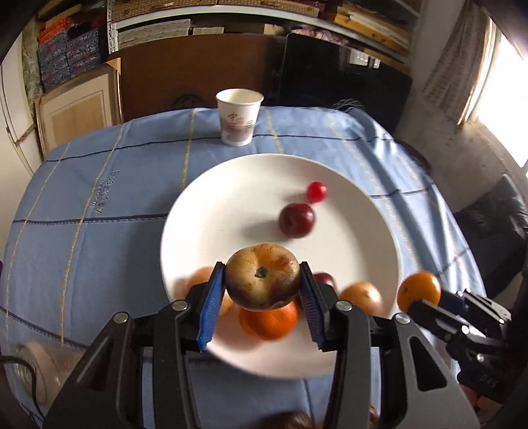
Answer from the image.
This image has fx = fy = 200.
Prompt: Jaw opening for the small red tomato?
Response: 2.8 centimetres

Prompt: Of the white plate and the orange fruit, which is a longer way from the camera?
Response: the white plate

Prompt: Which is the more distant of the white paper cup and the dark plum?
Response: the white paper cup

